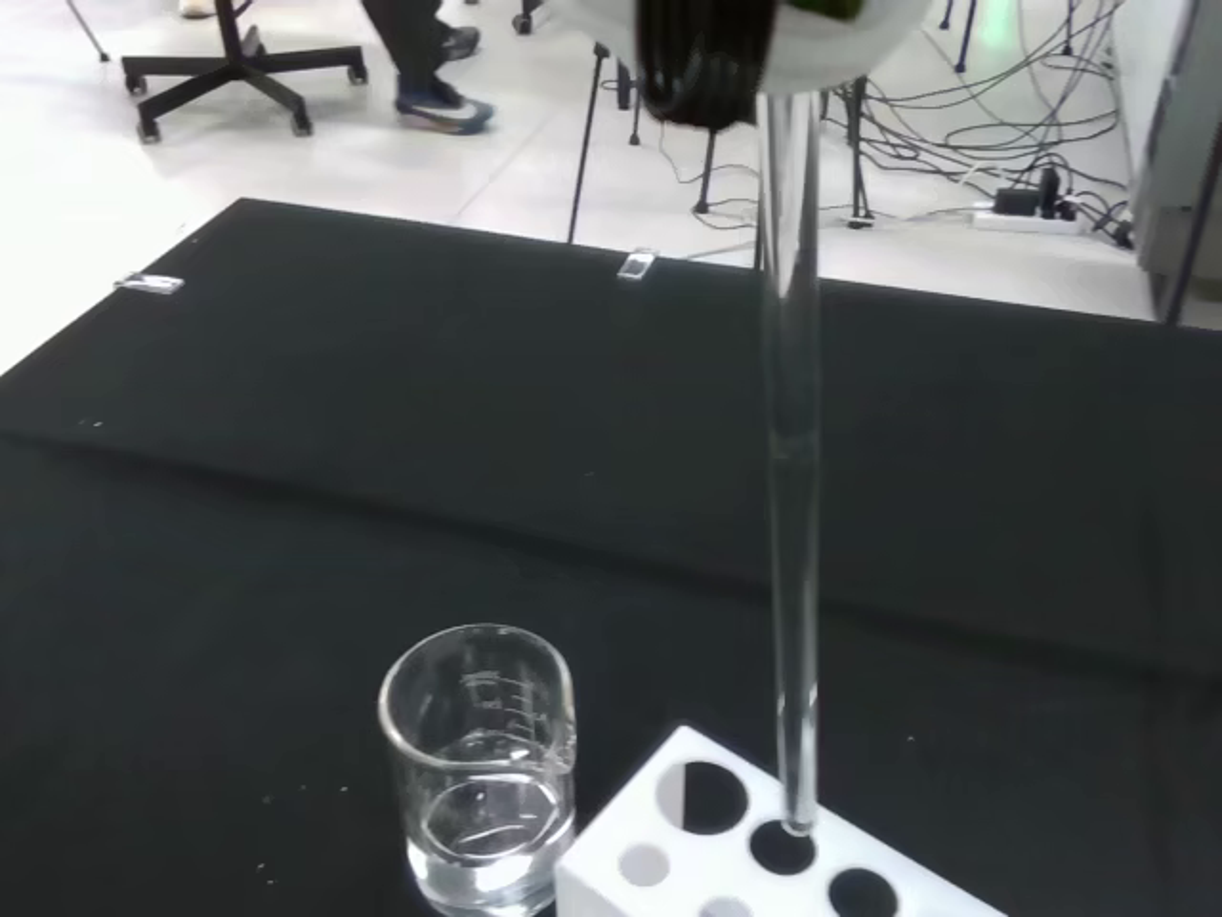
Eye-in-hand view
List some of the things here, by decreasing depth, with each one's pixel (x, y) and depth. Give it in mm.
black office chair: [245, 58]; 2948 mm
white power strip: [990, 220]; 2559 mm
clear glass beaker: [478, 721]; 458 mm

